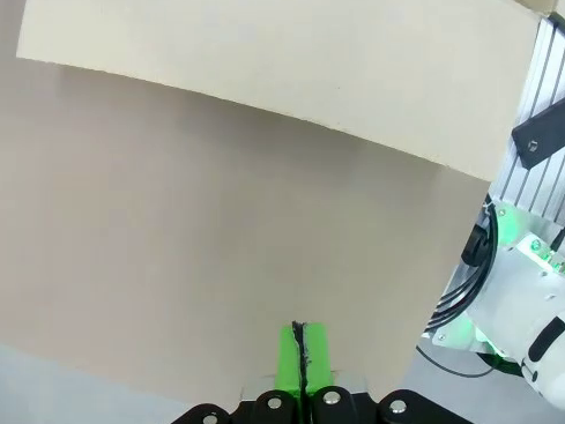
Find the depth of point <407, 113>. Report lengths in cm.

24.0 cm or so.

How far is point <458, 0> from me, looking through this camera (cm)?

The depth is 22.4 cm.

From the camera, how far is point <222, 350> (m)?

Its depth is about 0.422 m.

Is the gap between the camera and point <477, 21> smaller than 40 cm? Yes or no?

yes

